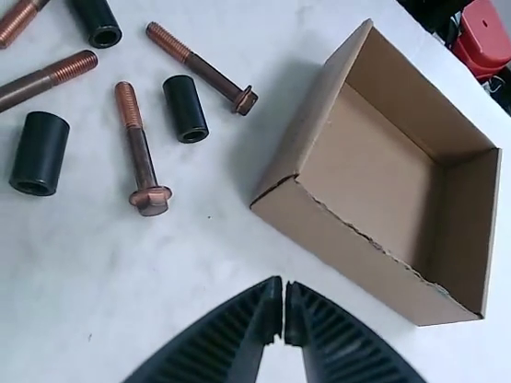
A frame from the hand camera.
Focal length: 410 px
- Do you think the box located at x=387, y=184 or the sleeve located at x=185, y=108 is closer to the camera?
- The sleeve.
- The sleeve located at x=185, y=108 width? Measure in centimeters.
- 1.6 centimeters.
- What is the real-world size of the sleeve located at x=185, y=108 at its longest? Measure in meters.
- 0.036 meters.
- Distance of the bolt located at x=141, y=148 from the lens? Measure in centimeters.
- 20.7 centimeters.
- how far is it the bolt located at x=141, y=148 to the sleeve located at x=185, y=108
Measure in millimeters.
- 33 millimeters.
